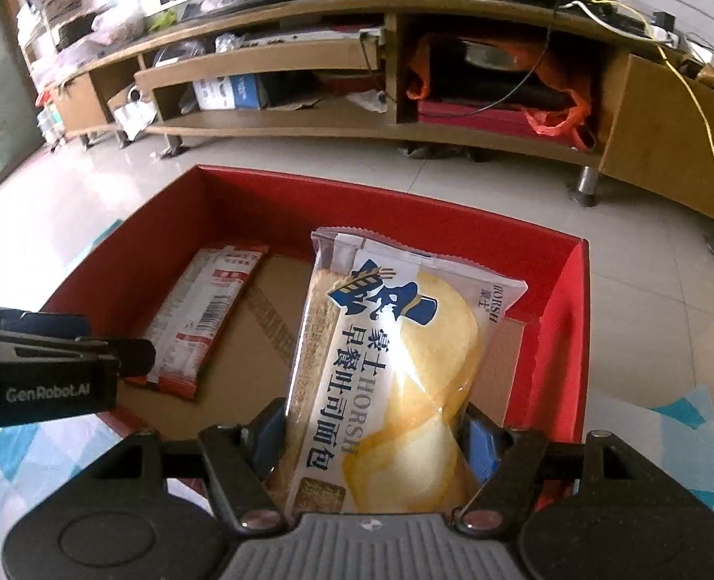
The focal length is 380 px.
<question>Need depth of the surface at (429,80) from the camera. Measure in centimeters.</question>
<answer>60.0 cm</answer>
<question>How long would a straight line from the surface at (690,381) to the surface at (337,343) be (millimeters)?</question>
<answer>612 mm</answer>
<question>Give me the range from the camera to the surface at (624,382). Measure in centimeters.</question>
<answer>43.3 cm</answer>
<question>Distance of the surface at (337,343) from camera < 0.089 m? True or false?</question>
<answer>false</answer>
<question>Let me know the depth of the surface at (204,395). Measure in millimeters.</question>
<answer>202 mm</answer>
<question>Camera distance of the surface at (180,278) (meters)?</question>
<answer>0.269 m</answer>
